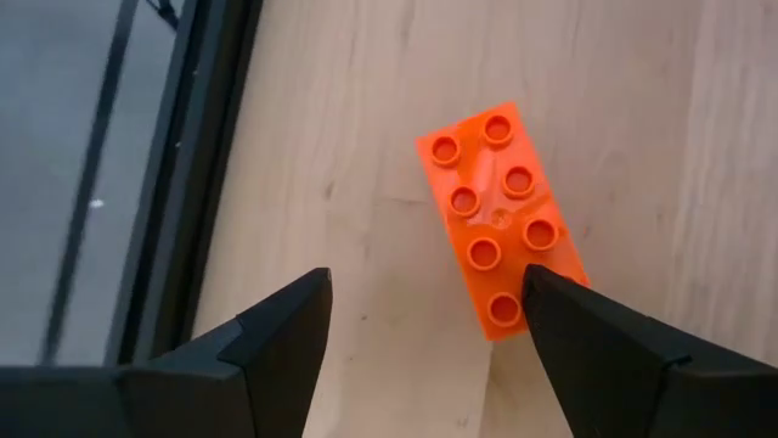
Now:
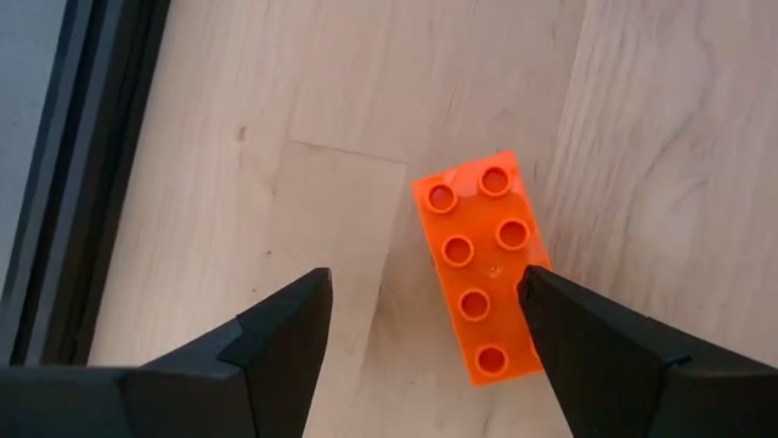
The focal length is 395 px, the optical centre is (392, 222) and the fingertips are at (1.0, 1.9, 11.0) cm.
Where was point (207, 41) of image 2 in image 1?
[287, 98]
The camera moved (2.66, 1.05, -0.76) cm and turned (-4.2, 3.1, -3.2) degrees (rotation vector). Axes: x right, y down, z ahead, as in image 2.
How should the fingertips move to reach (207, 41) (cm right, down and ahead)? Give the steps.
Same point in image 1: (287, 98)
Lens distortion: small
Without the rotation = (287, 98) rotated by (4.2, -3.1, 3.2) degrees = (269, 57)
Parallax in x = 269 - 207 = 62 px
Pixels from centre = 269 - 392 = -123 px
Depth = (focal length · move right - pixels from centre · move ahead) / parallax = (395 · 2.66 - (-123) · (-0.76)) / 62 = (1050.7 - 93.48) / 62 = 957.22 / 62 = 15.4 cm
Right of the camera = (x - centre x) · depth / focal length = (207 - 392) · 15.4 / 395 = -7.2 cm
Down from the camera = (y - centre y) · depth / focal length = (41 - 222) · 15.4 / 395 = -7.1 cm
Offset = (right, down, depth) - fingertips = (-7.2, -7.1, 15.4) - (1.0, 1.9, 11.0) = (-8.2, -9.0, 4.4) cm
Between the fingers? no
